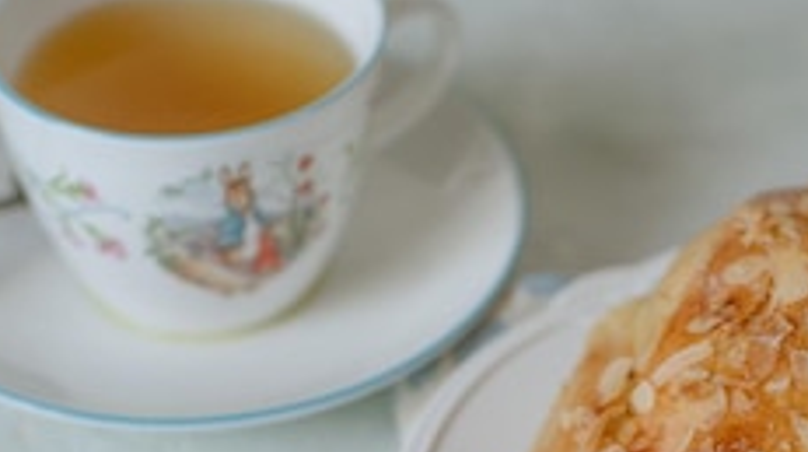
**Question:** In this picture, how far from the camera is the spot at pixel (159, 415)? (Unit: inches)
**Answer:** 26.5 inches

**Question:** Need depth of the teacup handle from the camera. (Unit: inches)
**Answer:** 28.9 inches

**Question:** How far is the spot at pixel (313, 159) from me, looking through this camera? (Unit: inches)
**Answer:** 26.8 inches

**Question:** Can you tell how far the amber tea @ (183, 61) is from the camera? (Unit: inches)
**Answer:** 27.9 inches

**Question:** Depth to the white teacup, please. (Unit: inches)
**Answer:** 26.3 inches

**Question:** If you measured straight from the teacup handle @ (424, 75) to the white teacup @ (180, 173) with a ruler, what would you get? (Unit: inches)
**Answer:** 3.4 inches

